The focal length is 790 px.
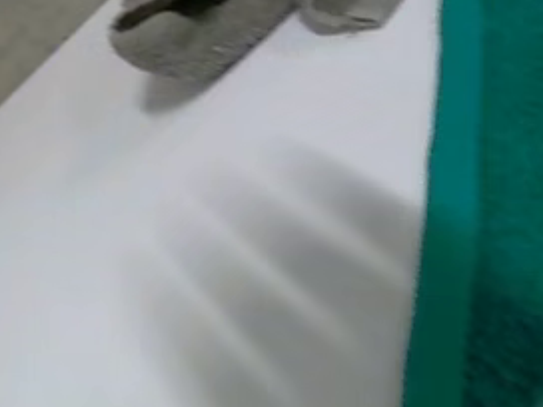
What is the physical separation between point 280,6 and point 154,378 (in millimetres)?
200

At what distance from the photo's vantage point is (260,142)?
331mm

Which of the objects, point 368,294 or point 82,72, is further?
point 82,72

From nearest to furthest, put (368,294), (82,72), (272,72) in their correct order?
(368,294)
(272,72)
(82,72)

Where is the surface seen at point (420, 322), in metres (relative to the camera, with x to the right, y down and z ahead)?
(0.040, 0.032, 0.215)

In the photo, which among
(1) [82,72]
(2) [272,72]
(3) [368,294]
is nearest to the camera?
(3) [368,294]

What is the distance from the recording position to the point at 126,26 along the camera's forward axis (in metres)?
0.386

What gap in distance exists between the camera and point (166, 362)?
0.280 metres

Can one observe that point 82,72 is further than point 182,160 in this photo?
Yes

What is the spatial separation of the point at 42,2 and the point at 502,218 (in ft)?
1.593

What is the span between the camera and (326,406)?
22.6 cm

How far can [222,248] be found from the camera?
0.301m

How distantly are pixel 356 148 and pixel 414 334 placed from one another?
93 mm

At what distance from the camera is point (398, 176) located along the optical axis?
10.46 inches

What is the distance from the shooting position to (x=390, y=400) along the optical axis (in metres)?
0.214

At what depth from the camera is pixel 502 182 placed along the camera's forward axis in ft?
0.757

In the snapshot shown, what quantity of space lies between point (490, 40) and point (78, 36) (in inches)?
16.47

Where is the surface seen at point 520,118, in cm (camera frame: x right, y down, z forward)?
(7.7, -2.6, 24.2)

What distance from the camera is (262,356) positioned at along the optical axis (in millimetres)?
252

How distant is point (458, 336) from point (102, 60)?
0.392m

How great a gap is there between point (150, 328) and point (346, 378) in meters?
0.097

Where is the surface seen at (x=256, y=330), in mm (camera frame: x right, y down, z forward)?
(-5, 42, 262)
